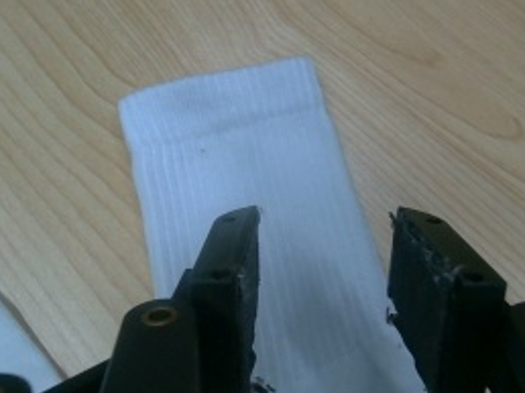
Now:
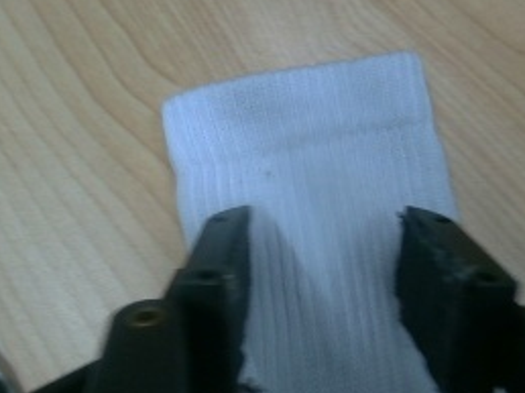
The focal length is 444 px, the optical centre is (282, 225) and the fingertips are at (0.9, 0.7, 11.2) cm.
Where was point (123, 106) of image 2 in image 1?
[94, 107]
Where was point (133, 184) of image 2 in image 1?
[106, 163]
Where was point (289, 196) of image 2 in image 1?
[220, 168]
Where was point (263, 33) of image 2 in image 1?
[202, 47]
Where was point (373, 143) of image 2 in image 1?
[281, 124]
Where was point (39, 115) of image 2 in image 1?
[27, 117]
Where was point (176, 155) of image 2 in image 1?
[130, 139]
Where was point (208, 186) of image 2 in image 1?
[156, 161]
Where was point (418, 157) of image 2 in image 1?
[315, 132]
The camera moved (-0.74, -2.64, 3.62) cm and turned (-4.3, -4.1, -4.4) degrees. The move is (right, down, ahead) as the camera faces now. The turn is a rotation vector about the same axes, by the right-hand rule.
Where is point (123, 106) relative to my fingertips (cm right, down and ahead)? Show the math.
Same point in image 1: (94, 107)
Lens distortion: small
Corrected for the turn = (94, 107) rotated by (4.3, 4.1, 4.4) degrees = (137, 61)
Shift in y = 61 - 106 = -45 px
Pixels from centre = 61 - 225 = -164 px
Depth = (focal length × move down - pixels from centre × move ahead) / shift = (444 × (-2.64) - (-164) × 3.62) / (-45) = (-1172.16 - (-593.68)) / (-45) = -578.48 / (-45) = 12.9 cm
Right of the camera = (x - centre x) × depth / focal length = (123 - 282) × 12.9 / 444 = -4.6 cm
Down from the camera = (y - centre y) × depth / focal length = (106 - 225) × 12.9 / 444 = -3.5 cm
From the fingertips = (right, down, depth) - fingertips = (-4.6, -3.5, 12.9) - (0.9, 0.7, 11.2) = (-5.5, -4.2, 1.7) cm
Is that point where the fingertips would close? no
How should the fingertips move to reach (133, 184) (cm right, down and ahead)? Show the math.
Same point in image 1: (106, 163)
Lens distortion: small
Corrected for the turn = (106, 163) rotated by (4.3, 4.1, 4.4) degrees = (146, 119)
Shift in y = 119 - 184 = -65 px
Pixels from centre = 119 - 225 = -106 px
Depth = (focal length × move down - pixels from centre × move ahead) / shift = (444 × (-2.64) - (-106) × 3.62) / (-65) = (-1172.16 - (-383.72)) / (-65) = -788.44 / (-65) = 12.1 cm
Right of the camera = (x - centre x) × depth / focal length = (133 - 282) × 12.1 / 444 = -4.1 cm
Down from the camera = (y - centre y) × depth / focal length = (184 - 225) × 12.1 / 444 = -1.1 cm
From the fingertips = (right, down, depth) - fingertips = (-4.1, -1.1, 12.1) - (0.9, 0.7, 11.2) = (-5.0, -1.8, 0.9) cm
Is that point where the fingertips would close? maybe
